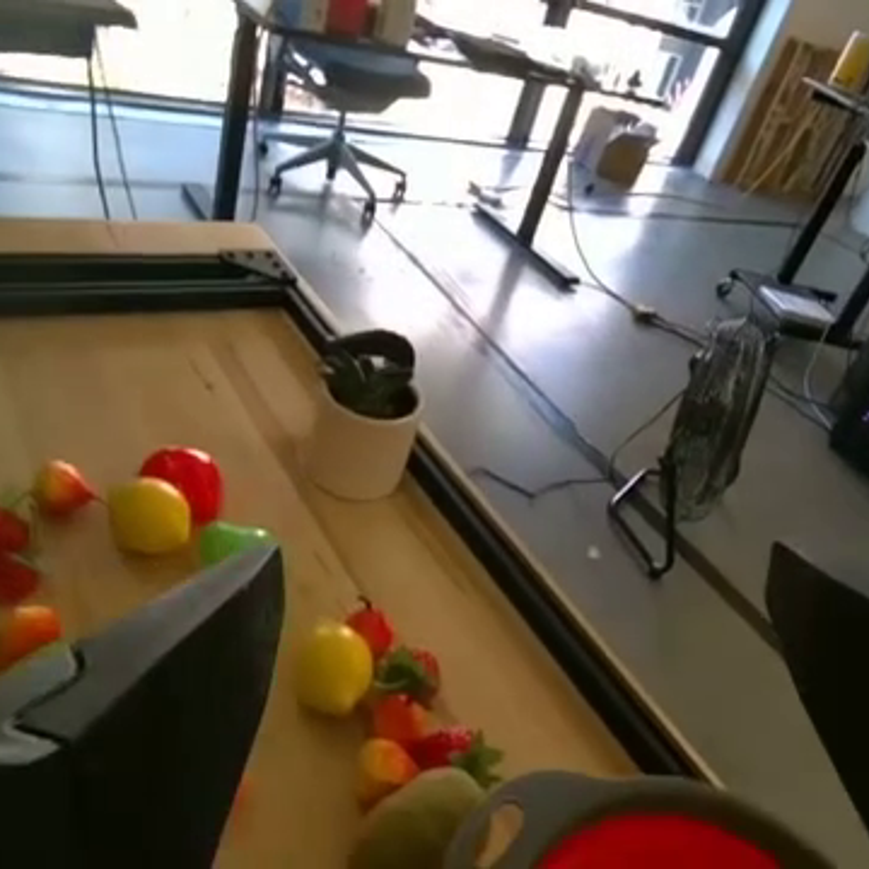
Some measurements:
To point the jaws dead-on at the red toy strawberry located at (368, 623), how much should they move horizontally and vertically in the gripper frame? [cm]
6.7 centimetres left; 20.0 centimetres down
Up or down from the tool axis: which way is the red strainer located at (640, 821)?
down
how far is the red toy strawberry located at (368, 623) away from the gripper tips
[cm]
35.2 centimetres
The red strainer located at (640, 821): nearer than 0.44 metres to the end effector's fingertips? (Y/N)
Y
